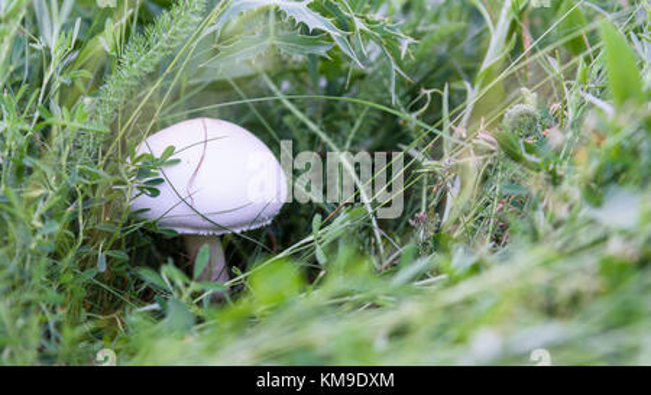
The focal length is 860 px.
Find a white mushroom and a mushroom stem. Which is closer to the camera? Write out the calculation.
White mushroom: pixel (213, 185), depth ≈ 41.9 cm
Mushroom stem: pixel (214, 256), depth ≈ 47.1 cm
Comparison: 41.9 < 47.1
Answer: white mushroom
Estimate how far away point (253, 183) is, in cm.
42.8
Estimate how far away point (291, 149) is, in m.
0.521
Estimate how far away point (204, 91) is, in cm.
53.7
